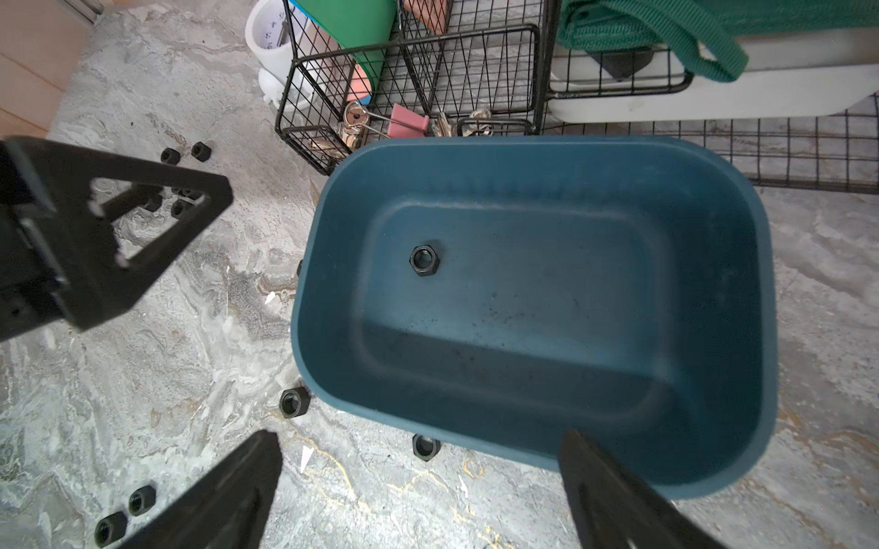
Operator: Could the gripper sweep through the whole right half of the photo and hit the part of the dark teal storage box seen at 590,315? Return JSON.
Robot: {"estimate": "yes"}
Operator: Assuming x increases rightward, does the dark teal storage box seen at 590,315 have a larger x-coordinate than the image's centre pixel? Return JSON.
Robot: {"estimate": "yes"}
